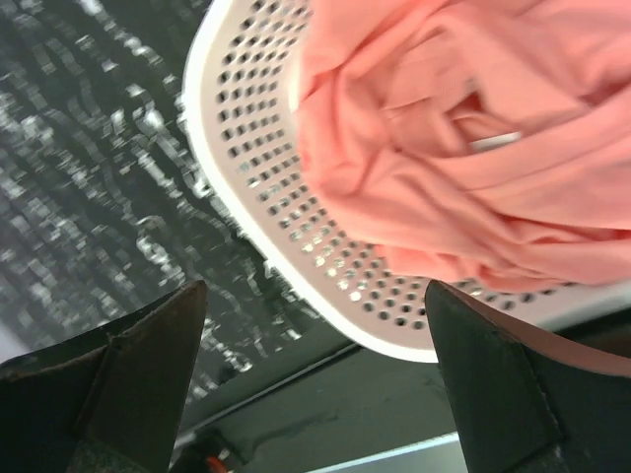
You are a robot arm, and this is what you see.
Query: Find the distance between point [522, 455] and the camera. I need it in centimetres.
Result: 8.2 centimetres
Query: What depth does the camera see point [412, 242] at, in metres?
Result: 0.221 metres
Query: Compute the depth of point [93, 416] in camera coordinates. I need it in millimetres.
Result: 76 millimetres
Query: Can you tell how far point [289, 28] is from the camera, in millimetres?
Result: 239 millimetres
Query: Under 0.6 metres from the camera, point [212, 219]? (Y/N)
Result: Y
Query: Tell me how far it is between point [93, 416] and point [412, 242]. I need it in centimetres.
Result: 17.9 centimetres
